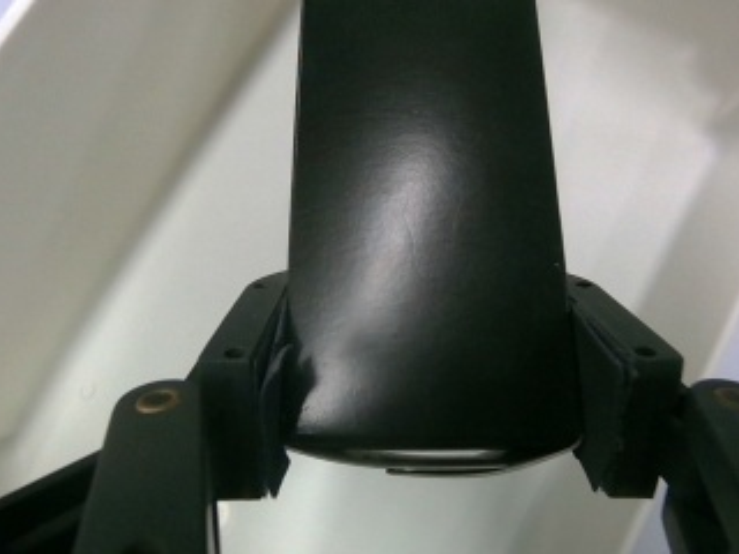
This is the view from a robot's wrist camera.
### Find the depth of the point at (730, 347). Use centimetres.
It's roughly 17.8 centimetres from the lens.

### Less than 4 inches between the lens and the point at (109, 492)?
Yes

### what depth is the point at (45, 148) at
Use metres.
Close to 0.149 metres.

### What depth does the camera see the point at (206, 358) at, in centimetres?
Close to 7.4 centimetres.

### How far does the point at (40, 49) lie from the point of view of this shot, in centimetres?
It's roughly 13.5 centimetres from the lens.

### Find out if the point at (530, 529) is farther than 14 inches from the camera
No

